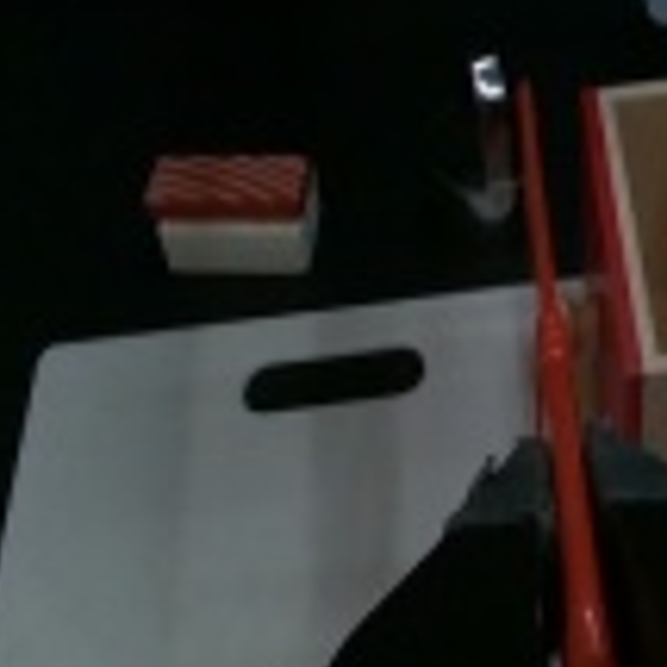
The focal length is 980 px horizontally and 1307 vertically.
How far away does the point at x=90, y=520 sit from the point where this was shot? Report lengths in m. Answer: 0.416 meters.
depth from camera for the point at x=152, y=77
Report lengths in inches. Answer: 22.4 inches.
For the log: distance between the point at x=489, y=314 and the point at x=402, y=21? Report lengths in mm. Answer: 182 millimeters.
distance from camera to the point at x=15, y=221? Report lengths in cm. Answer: 52.2 centimeters.
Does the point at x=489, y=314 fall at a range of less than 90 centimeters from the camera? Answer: Yes.
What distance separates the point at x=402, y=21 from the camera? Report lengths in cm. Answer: 56.6 centimeters.
